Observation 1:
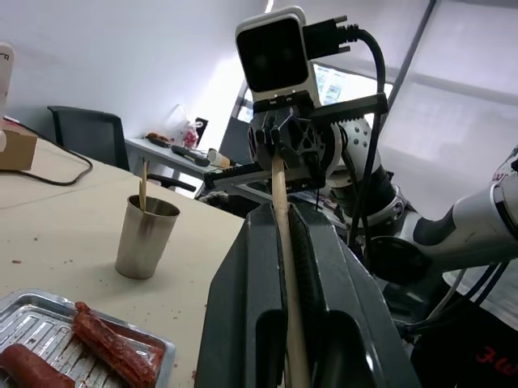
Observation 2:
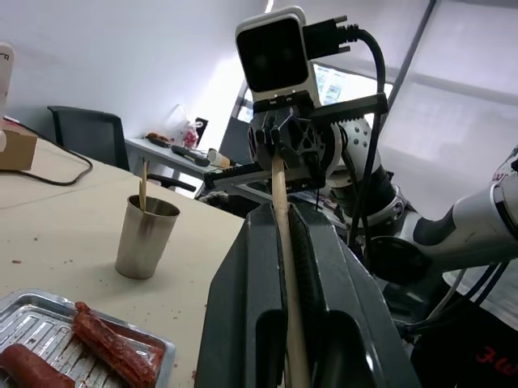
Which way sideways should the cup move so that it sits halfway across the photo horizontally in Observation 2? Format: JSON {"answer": "right"}
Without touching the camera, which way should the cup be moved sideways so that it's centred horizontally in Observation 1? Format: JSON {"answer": "right"}
